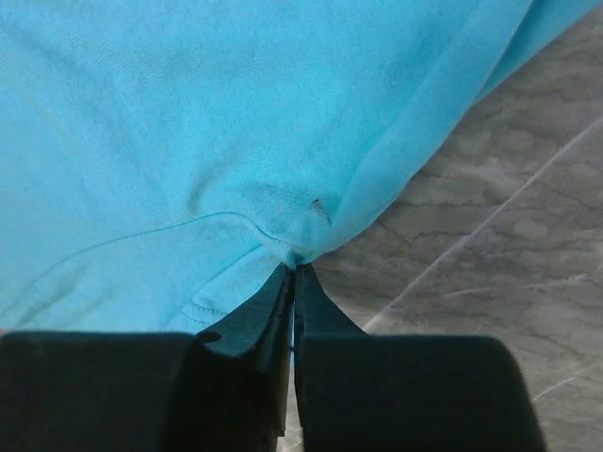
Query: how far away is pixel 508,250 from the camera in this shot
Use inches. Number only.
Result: 4.9
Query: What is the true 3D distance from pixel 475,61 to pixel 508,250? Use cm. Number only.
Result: 6.4
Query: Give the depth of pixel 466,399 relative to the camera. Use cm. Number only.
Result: 3.0
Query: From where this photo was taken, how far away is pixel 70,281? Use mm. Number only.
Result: 187
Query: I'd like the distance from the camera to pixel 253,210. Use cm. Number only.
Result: 13.9
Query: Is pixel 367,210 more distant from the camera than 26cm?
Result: No
